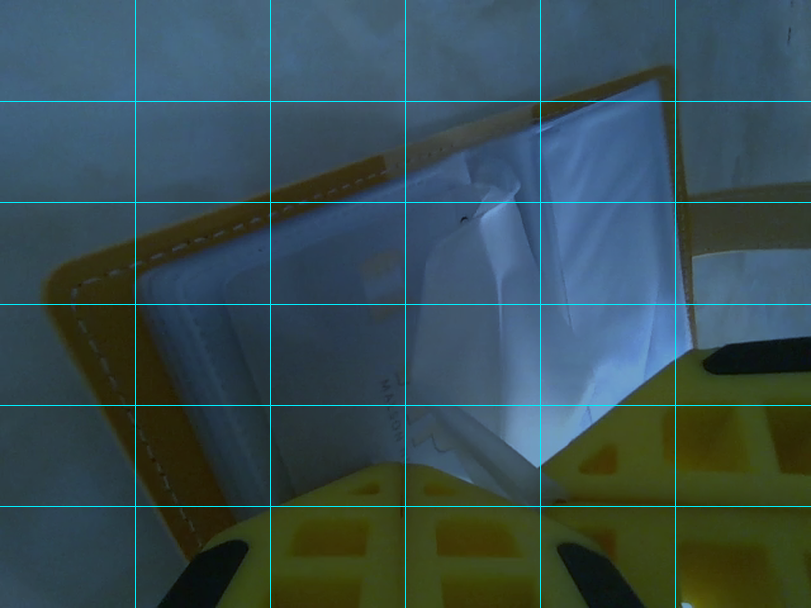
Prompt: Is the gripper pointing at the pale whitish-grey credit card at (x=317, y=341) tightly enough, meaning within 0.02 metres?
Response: No.

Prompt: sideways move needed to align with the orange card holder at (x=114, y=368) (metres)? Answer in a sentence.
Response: Laterally, the orange card holder at (x=114, y=368) lies away from the gripper tips by 0.041 metres left.

